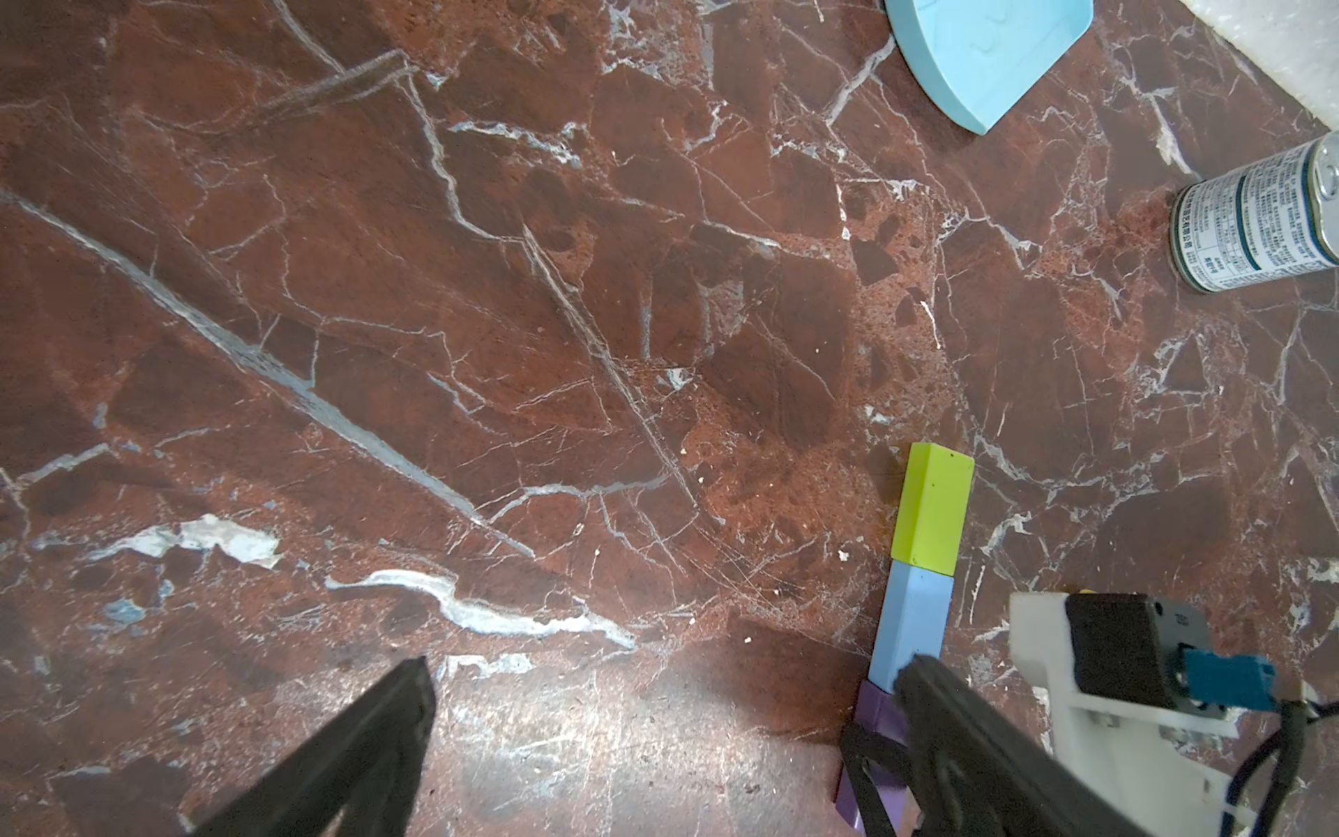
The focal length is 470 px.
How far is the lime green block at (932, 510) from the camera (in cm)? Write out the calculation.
Real size ≈ 5.9 cm
Opposite edges: (921, 567), (945, 448)
Apparent size = √((945 - 921)² + (567 - 448)²) = 121 px
Depth = focal length · real size / apparent size = 470 · 5.9 / 121 = 22.9 cm
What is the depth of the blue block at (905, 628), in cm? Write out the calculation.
Real size ≈ 3.3 cm
Opposite edges: (879, 623), (942, 637)
Apparent size = √((942 - 879)² + (637 - 623)²) = 65 px
Depth = focal length · real size / apparent size = 470 · 3.3 / 65 = 23.9 cm
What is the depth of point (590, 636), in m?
0.207
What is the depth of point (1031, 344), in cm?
28.6
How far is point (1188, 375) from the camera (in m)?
0.326
